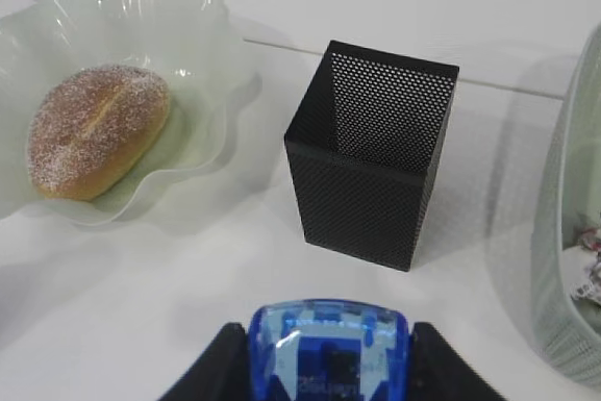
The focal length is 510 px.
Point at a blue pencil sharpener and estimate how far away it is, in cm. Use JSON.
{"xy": [329, 385], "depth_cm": 10.8}
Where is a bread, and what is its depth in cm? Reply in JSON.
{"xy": [96, 129], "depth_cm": 32.5}
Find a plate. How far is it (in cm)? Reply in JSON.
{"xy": [213, 63], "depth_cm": 38.8}
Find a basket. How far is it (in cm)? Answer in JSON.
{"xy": [576, 220], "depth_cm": 33.2}
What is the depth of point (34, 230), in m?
0.36
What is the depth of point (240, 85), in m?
0.35
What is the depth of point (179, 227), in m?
0.36
